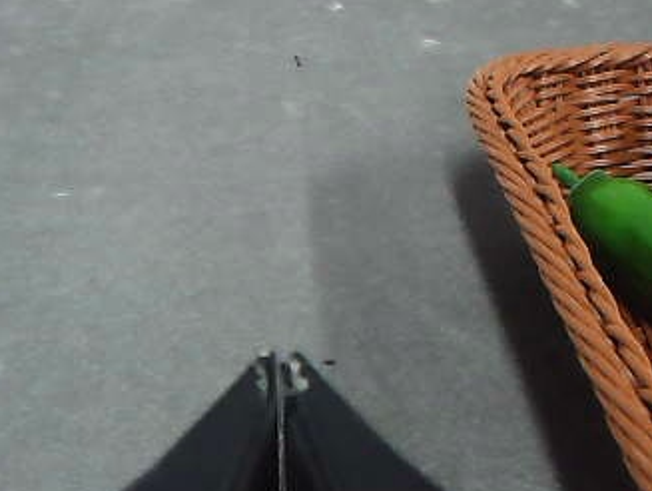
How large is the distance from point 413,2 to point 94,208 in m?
0.28

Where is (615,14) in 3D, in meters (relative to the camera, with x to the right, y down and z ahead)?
(0.168, -0.135, 0.533)

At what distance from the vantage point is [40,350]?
0.31m

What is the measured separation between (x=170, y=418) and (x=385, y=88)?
0.24 metres

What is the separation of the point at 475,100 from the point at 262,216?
103 millimetres

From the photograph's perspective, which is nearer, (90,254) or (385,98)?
(90,254)

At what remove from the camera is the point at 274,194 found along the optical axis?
0.39 metres

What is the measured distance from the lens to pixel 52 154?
16.82 inches

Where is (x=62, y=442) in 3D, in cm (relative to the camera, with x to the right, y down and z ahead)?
(-8.1, 6.1, 28.0)

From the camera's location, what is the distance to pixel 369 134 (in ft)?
1.42

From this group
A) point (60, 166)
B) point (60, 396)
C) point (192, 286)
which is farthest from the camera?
point (60, 166)

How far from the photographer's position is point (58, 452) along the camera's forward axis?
0.905ft

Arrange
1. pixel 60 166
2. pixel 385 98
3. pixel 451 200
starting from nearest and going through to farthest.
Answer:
pixel 451 200 < pixel 60 166 < pixel 385 98

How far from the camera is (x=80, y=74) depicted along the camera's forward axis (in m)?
0.50

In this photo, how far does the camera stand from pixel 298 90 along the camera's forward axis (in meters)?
0.47

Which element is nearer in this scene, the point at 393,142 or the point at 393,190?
the point at 393,190

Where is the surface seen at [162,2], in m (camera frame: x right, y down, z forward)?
(-0.109, -0.162, 0.593)

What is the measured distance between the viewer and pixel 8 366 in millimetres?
307

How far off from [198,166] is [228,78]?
0.09 m

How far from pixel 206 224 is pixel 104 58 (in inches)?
7.63

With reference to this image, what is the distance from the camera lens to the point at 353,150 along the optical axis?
0.42m

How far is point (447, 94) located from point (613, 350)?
0.835ft

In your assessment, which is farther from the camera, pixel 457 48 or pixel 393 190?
pixel 457 48
